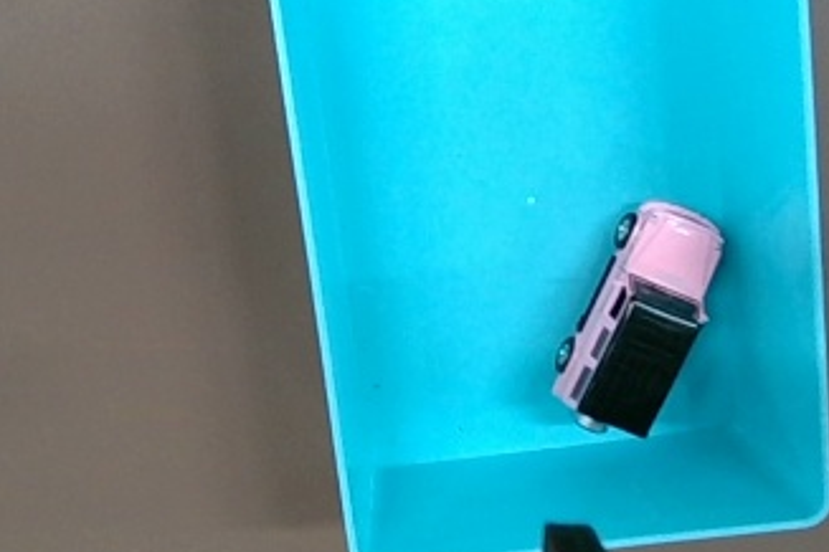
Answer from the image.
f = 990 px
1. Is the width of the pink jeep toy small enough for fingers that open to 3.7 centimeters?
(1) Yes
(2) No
(2) No
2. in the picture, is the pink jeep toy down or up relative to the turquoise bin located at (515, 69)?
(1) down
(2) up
(1) down
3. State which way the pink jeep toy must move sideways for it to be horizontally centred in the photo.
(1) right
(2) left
(2) left
